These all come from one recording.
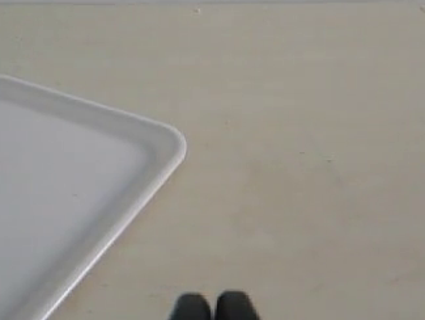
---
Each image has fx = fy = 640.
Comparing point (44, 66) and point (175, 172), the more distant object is point (44, 66).
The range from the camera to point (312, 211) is 40.1 cm.
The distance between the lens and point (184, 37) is 59.8 cm.
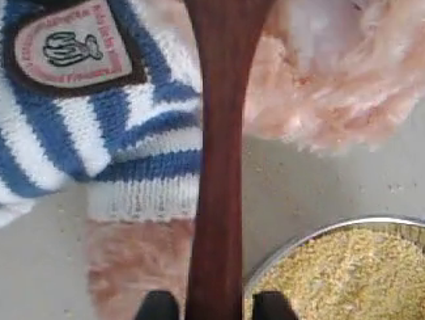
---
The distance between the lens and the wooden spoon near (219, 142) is 11.8 cm.
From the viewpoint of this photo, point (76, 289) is 27.5 cm away.
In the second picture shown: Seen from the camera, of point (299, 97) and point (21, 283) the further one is point (21, 283).
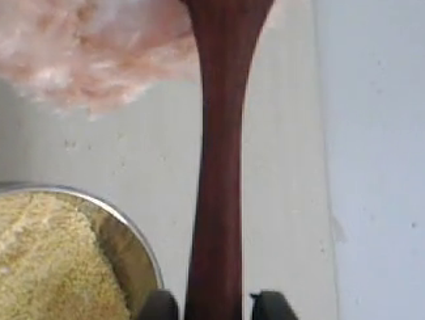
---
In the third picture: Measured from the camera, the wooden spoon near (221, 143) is 11.8 cm away.
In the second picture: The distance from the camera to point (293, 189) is 30.5 cm.
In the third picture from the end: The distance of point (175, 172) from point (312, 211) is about 9.4 cm.
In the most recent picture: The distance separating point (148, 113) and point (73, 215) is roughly 10.7 cm.
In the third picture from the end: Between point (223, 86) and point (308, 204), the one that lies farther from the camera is point (223, 86).
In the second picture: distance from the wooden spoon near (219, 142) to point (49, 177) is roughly 7.3 cm
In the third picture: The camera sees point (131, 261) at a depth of 26.4 cm.
